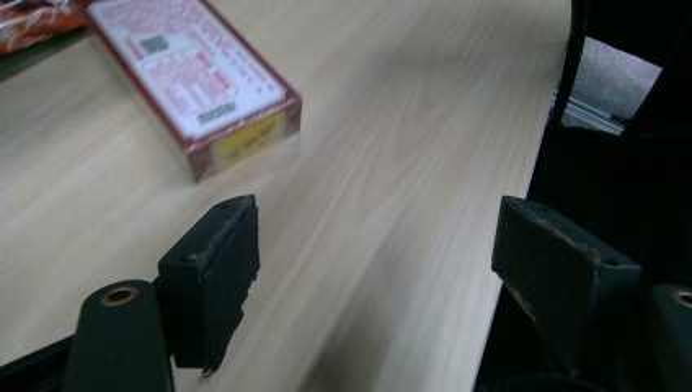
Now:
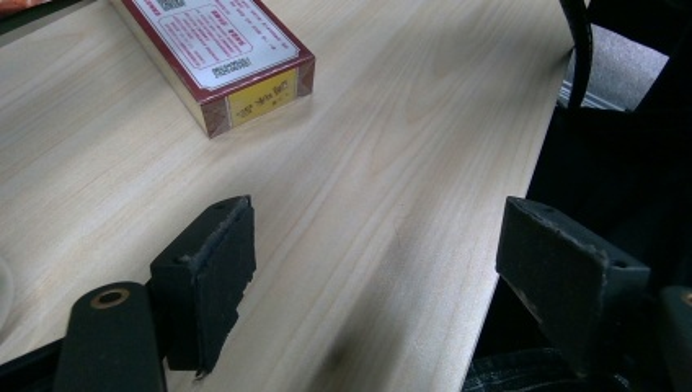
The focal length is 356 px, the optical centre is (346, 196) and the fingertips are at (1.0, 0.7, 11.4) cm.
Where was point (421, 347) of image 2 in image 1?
out of view
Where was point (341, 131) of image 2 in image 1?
[330, 170]
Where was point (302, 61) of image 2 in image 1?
[289, 104]
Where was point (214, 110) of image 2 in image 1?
[200, 157]
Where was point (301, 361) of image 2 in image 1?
out of view
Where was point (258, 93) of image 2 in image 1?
[245, 138]
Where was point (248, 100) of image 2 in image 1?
[235, 145]
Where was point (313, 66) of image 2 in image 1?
[300, 107]
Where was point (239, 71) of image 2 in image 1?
[224, 116]
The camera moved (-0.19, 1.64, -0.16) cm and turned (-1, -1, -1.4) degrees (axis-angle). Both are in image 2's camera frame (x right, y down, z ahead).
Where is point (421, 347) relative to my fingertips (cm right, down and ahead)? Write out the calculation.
Match in image 1: out of view, so can't triangulate
Depth by eye ≈ 13.3 cm
Right of the camera = (x - centre x) · depth / focal length = (421 - 346) · 13.3 / 356 = 2.8 cm
Down from the camera = (y - centre y) · depth / focal length = (347 - 196) · 13.3 / 356 = 5.6 cm
From the fingertips = (right, down, depth) - fingertips = (2.8, 5.6, 13.3) - (1.0, 0.7, 11.4) = (1.8, 4.9, 1.9) cm
Between the fingers? no
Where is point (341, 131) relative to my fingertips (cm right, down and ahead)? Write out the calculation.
Match in image 1: (330, 170)
Lens distortion: small
Corrected for the turn = (330, 170) rotated by (1, 1, 1.4) degrees = (337, 163)
Shift in y = 163 - 131 = 32 px
Pixels from centre = 163 - 196 = -33 px
Depth = (focal length · move down - pixels from centre · move ahead) / shift = (356 · 1.64 - (-33) · (-0.16)) / 32 = (583.84 - 5.28) / 32 = 578.56 / 32 = 18.1 cm
Right of the camera = (x - centre x) · depth / focal length = (341 - 346) · 18.1 / 356 = -0.3 cm
Down from the camera = (y - centre y) · depth / focal length = (131 - 196) · 18.1 / 356 = -3.3 cm
From the fingertips = (right, down, depth) - fingertips = (-0.3, -3.3, 18.1) - (1.0, 0.7, 11.4) = (-1.3, -4.0, 6.7) cm
Between the fingers? no
